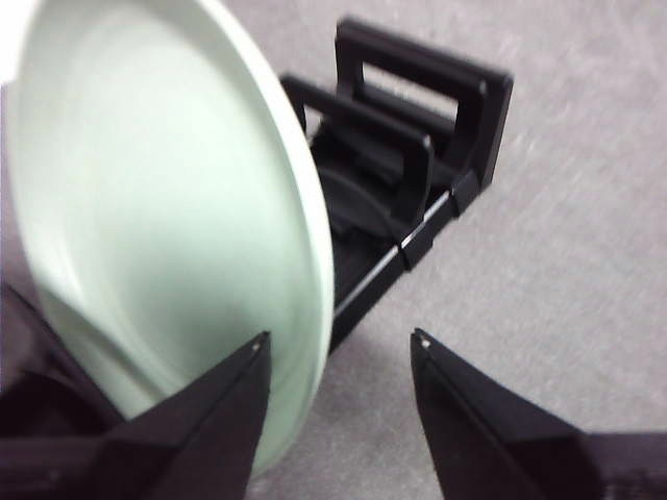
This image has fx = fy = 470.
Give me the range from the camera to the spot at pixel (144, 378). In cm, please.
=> It's about 21.7 cm away.
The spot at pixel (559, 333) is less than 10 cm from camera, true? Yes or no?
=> no
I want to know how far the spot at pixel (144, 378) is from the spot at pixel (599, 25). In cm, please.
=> Best guess: 43.4 cm.
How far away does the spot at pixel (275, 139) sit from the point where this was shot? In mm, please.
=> It's roughly 150 mm from the lens.
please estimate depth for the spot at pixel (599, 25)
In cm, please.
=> It's 39.8 cm away.
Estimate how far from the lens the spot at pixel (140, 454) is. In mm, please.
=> I'd say 64 mm.
